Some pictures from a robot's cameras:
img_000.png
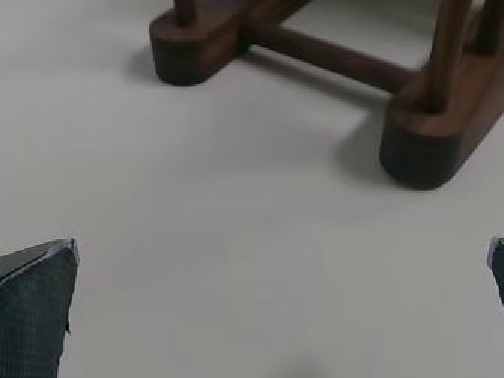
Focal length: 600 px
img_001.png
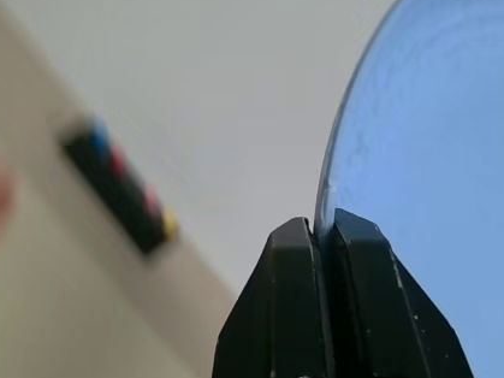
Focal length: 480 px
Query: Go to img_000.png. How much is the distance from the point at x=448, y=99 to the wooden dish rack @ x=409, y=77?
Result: Just about 2.5 centimeters.
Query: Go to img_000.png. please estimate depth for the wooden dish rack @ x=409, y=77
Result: I'd say 19.4 centimeters.
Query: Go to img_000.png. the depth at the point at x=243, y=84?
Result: Around 22.2 centimeters.
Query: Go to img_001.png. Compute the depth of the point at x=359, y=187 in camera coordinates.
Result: Maybe 11.7 centimeters.
